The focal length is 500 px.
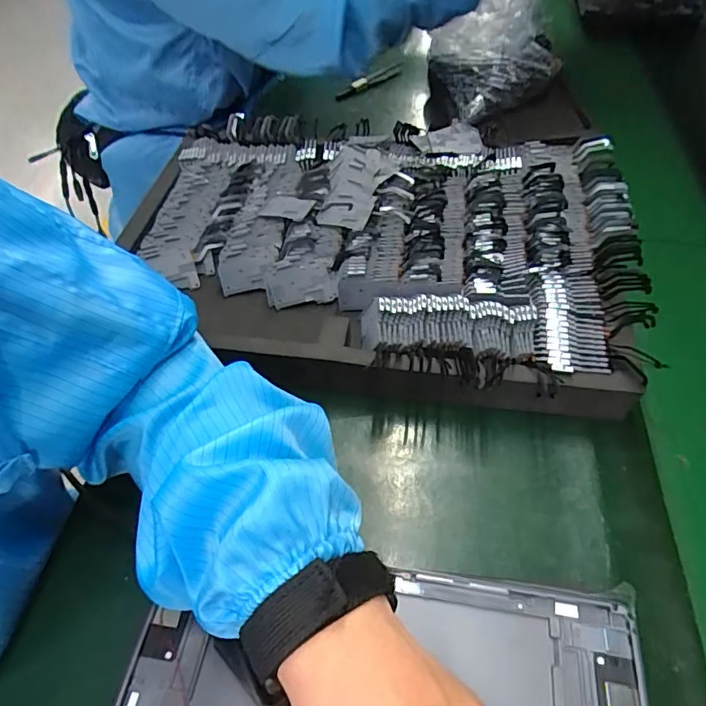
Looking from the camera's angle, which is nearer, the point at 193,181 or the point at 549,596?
the point at 549,596

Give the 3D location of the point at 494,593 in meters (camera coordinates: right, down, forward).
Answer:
(0.077, 0.132, 0.274)

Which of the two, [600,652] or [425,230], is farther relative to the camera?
[425,230]

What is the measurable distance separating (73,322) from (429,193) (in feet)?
1.06

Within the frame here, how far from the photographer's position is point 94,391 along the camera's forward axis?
0.856 feet

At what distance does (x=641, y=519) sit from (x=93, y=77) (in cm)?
82.4

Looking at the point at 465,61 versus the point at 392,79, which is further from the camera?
the point at 392,79

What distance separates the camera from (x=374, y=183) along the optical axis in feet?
1.51

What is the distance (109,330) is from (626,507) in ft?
1.08

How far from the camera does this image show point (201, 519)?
22.4 centimetres

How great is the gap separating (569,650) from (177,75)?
2.434ft

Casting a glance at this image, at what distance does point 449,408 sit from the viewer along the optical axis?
37.9 centimetres

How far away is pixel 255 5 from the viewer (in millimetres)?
522

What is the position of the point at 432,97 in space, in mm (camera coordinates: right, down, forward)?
(107, -343, 672)

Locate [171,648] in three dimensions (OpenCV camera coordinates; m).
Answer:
(-0.097, 0.157, 0.267)

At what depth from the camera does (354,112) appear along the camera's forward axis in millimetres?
671

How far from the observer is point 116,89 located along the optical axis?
0.69m

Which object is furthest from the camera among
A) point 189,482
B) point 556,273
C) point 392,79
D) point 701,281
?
point 392,79

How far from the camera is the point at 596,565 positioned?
0.30 meters

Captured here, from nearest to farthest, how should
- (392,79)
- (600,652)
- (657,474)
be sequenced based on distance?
(600,652)
(657,474)
(392,79)

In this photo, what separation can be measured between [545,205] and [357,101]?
1.136ft

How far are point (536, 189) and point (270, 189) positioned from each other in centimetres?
24.6

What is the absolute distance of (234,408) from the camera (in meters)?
0.27
